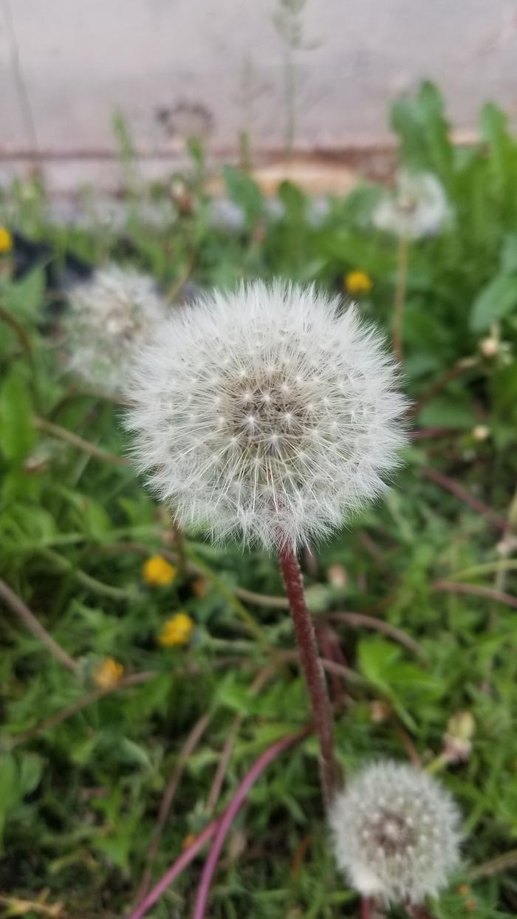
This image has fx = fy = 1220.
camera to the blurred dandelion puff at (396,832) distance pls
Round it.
The camera is 35 centimeters from the blurred dandelion puff at (396,832).

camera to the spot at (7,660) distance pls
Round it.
The camera is 41 centimeters from the spot at (7,660).

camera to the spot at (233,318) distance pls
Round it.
The camera is 32 centimeters from the spot at (233,318).

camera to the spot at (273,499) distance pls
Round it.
The camera is 29 centimeters from the spot at (273,499).

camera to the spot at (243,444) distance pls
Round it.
The camera is 30 centimeters from the spot at (243,444).

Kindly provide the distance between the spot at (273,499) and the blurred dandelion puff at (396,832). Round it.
It's about 12 centimeters.

